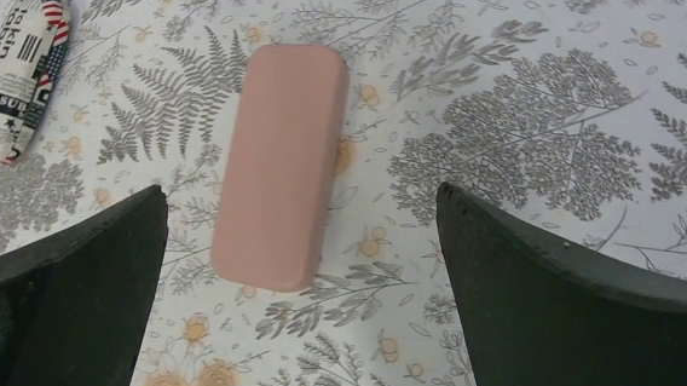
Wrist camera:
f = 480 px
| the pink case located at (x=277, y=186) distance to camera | 12.1 in |
